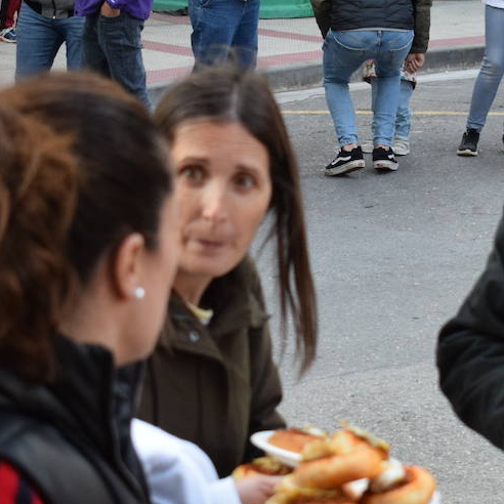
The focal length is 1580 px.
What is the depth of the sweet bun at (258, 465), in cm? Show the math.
Opposite edges: (232, 472), (291, 469)
True size ~ 8.9 cm
Apparent size = sqrt((291 - 232)**2 + (472 - 469)**2) = 59 px
Depth = focal length * true size / apparent size = 1580 * 8.9 / 59 = 238.3 cm
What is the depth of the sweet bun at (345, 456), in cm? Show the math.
Opposite edges: (289, 479), (387, 450)
True size ~ 14.5 cm
Apparent size = sqrt((387 - 289)**2 + (479 - 450)**2) = 102 px
Depth = focal length * true size / apparent size = 1580 * 14.5 / 102 = 224.6 cm
